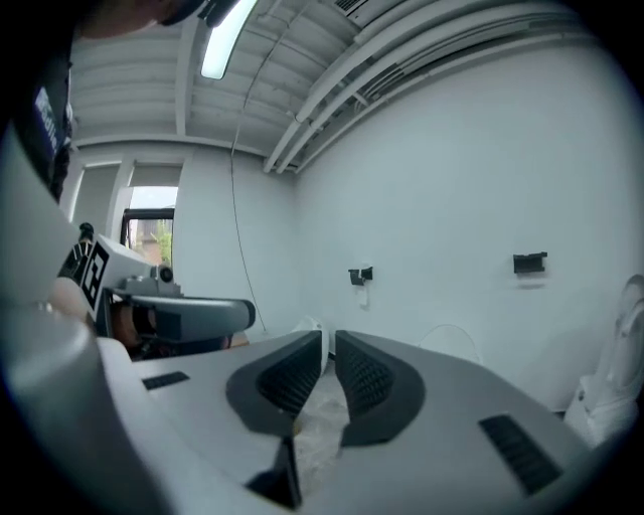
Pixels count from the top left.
Q: In the actual world, point (341, 211) is how far from point (260, 156)? Use a full sentence.
A: The direct distance between point (341, 211) and point (260, 156) works out to 1.56 m.
Q: Would point (260, 156) be farther from the viewpoint than point (217, 197)? Answer yes or no.
A: Yes
Q: Depth of point (341, 211) from the viewer? Use a full sentence.
A: Relative to the camera, point (341, 211) sits at a depth of 1.45 m.
